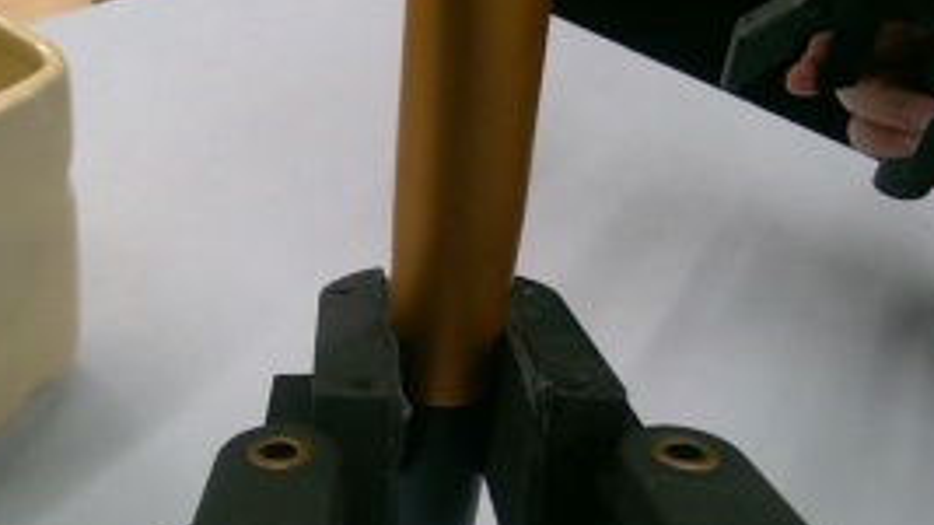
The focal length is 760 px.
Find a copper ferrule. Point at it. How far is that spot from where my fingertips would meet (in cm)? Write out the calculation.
Where the fingertips would meet: pixel (421, 375), depth: about 11.4 cm
Copper ferrule: pixel (477, 12), depth: about 7.3 cm
Ahead = object depth - fingertip depth = 7.3 - 11.4 = -4.1 cm
Right of the fingertips: about 0.2 cm
Down from the fingertips: about -3.8 cm
Distance = sqrt(ahead^2 + right^2 + down^2) = sqrt((-4.1)^2 + 0.2^2 + (-3.8)^2) = 5.6 cm
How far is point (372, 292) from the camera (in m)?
0.104
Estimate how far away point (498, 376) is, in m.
0.094
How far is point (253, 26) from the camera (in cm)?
46.2
